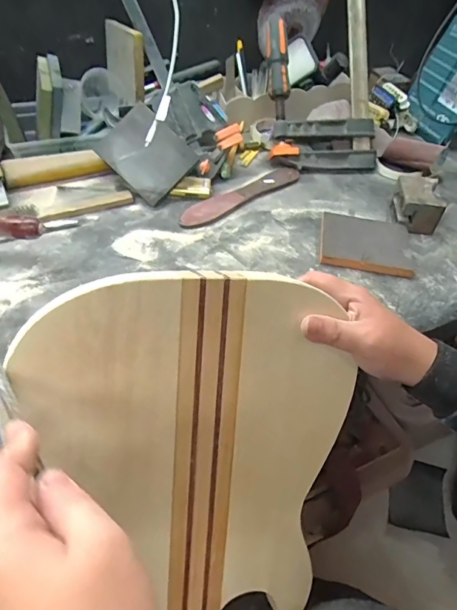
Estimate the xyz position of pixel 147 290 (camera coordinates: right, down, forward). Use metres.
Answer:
(-0.063, -0.011, 0.333)

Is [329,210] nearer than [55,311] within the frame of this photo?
No

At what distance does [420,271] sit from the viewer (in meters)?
0.563

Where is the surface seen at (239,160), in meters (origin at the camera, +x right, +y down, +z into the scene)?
(0.019, -0.241, 0.712)

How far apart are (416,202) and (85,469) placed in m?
0.522

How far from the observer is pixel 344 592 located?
0.540 m

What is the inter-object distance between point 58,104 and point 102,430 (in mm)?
481

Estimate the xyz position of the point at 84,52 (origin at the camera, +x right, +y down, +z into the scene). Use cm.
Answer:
(-22.6, -39.7, 67.2)

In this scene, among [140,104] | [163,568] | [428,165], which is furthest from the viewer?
[428,165]

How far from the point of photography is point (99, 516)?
21.9 cm

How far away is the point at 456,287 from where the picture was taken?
1.811 ft

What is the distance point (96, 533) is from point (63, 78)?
602 millimetres

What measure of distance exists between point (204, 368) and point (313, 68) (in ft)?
2.080

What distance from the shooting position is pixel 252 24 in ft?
2.426

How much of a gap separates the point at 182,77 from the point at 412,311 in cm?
52.5

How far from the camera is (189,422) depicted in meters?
0.372

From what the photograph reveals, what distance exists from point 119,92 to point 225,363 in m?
0.514

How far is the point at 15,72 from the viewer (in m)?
0.650

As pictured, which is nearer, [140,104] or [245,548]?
[245,548]

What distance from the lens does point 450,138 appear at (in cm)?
78.2

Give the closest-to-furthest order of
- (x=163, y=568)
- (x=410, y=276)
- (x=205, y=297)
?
(x=205, y=297) → (x=163, y=568) → (x=410, y=276)

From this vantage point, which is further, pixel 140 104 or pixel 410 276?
pixel 140 104

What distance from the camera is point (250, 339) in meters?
0.380
